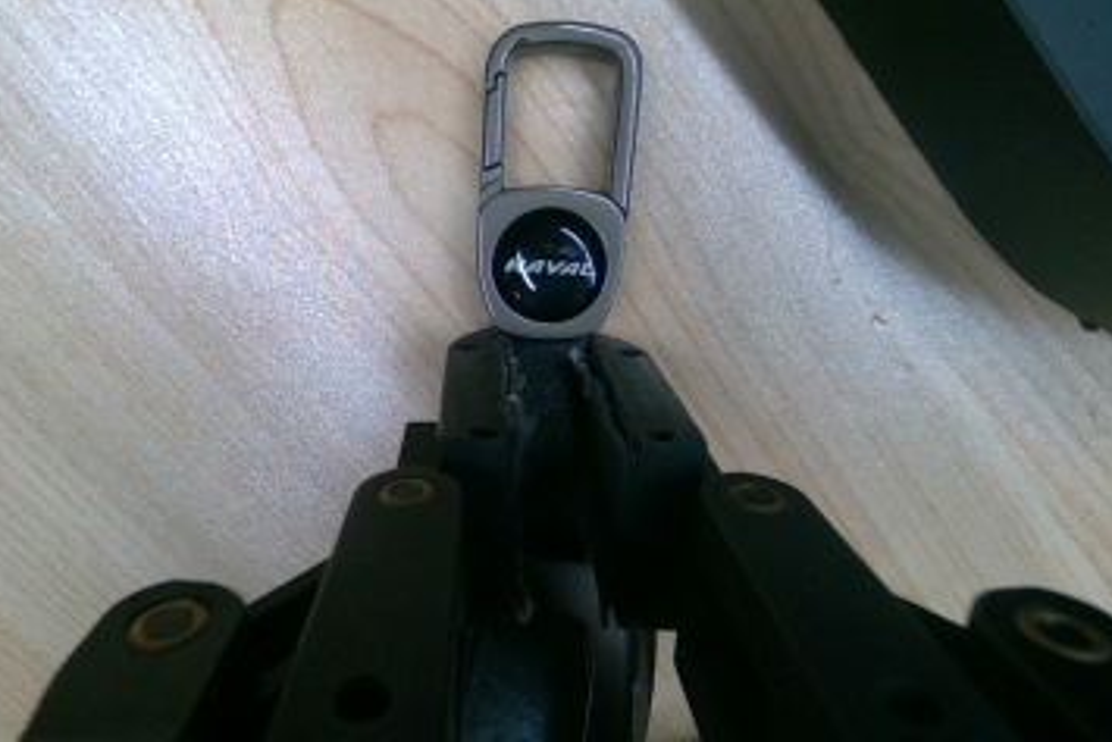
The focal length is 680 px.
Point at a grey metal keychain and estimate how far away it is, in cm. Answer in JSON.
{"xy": [552, 226], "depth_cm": 8.0}
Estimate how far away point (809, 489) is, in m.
0.112
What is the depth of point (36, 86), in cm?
9.7
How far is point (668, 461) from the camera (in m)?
0.071
